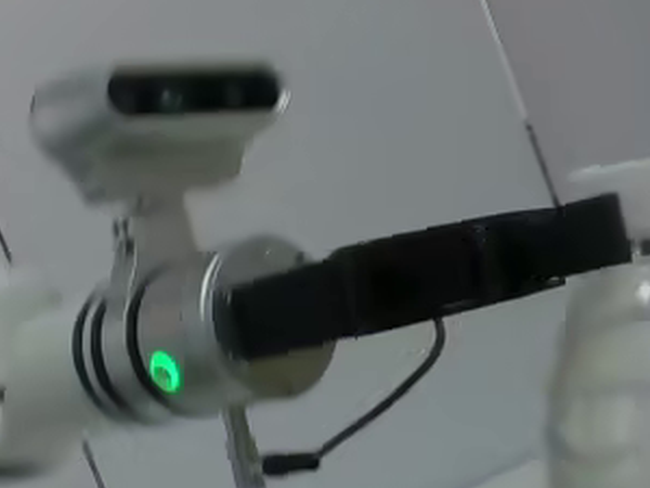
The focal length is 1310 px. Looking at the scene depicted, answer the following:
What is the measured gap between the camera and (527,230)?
0.393 meters

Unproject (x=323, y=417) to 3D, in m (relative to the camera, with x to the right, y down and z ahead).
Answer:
(-0.001, 0.126, 0.948)

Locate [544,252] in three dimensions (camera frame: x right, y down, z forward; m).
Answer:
(0.065, 0.003, 0.391)

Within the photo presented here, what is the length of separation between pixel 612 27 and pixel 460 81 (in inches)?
5.88

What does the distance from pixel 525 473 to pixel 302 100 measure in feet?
1.046

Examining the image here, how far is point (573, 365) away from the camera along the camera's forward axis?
1.305 feet

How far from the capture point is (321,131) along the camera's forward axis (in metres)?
0.956

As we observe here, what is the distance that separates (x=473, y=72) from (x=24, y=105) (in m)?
0.331

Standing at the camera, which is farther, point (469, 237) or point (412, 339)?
point (412, 339)

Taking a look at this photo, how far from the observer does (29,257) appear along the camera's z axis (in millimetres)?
893

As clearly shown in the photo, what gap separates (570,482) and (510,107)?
2.083ft

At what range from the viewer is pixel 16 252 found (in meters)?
0.890

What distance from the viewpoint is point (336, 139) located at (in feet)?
3.147

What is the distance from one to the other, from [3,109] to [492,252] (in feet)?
1.887

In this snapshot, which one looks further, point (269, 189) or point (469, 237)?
point (269, 189)

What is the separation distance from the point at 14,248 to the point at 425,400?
0.319 m

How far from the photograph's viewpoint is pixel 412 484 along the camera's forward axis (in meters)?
0.965

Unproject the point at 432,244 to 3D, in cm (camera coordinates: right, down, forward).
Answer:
(3.3, 0.0, 39.9)

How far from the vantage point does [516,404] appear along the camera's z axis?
993mm

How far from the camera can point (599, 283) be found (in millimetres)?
391
